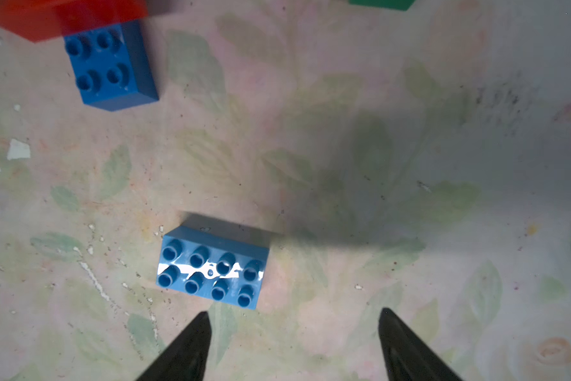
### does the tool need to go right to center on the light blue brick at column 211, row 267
No

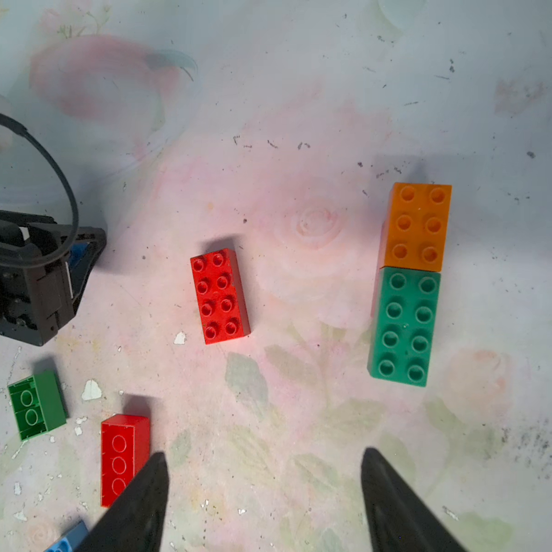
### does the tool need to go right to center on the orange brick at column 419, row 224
Yes

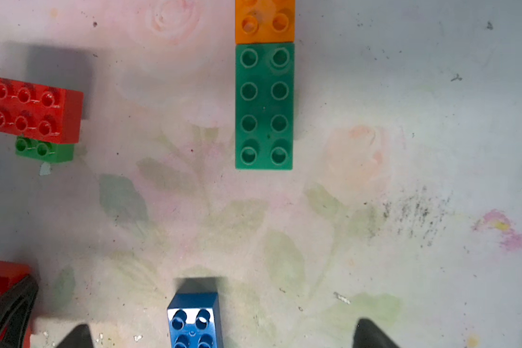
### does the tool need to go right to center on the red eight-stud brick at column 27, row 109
No

